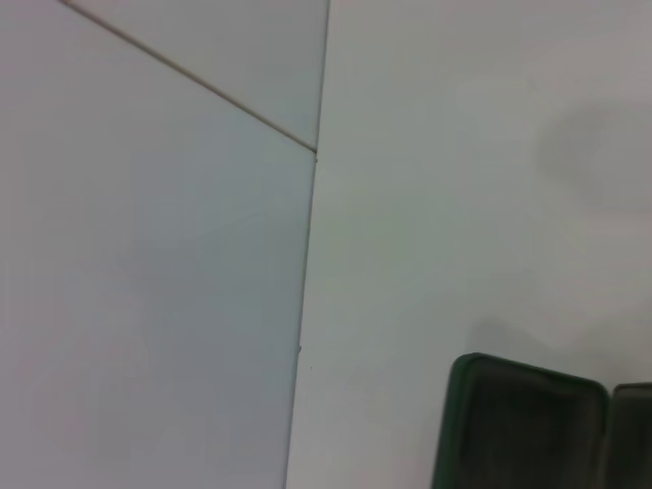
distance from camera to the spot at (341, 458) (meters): 0.344
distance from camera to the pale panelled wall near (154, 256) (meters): 0.324
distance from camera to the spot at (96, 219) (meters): 0.303
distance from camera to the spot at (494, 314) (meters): 0.307
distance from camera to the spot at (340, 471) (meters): 0.343
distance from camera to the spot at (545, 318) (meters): 0.289
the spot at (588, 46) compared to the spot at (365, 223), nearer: spot at (588, 46)
